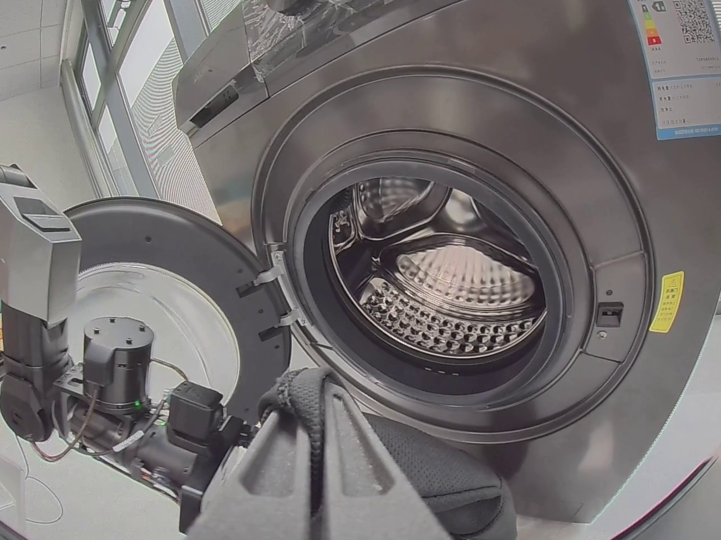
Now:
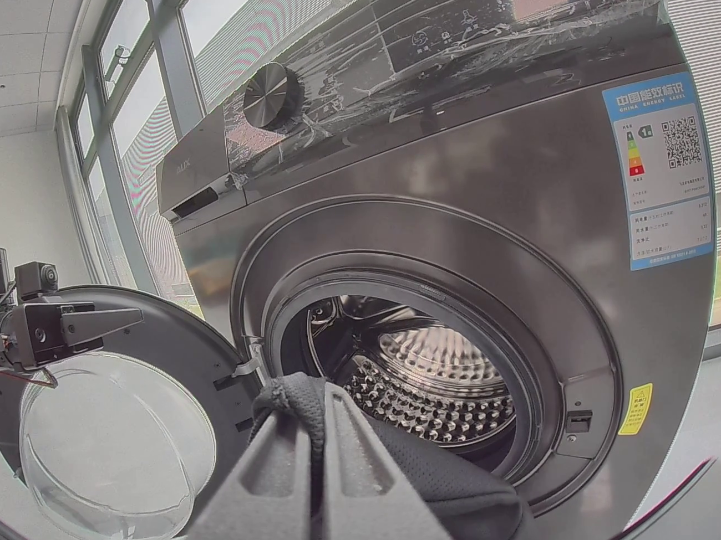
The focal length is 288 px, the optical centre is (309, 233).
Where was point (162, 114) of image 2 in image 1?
[171, 56]
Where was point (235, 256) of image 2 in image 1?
[257, 156]
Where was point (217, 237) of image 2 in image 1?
[238, 140]
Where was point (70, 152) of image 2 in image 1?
[77, 106]
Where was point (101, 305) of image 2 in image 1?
[122, 215]
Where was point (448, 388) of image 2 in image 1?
[466, 311]
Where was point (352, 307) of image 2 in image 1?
[371, 229]
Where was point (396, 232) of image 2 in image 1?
[423, 105]
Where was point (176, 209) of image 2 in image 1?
[194, 119]
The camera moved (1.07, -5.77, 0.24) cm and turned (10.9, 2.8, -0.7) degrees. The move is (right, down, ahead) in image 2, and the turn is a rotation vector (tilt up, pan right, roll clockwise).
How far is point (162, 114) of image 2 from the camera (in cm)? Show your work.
Same point in image 1: (171, 56)
Lens distortion: too large to triangulate
Estimated depth ~ 163.4 cm
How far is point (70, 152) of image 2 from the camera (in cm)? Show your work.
Same point in image 1: (77, 106)
Lens distortion: too large to triangulate
Estimated depth ~ 291.0 cm
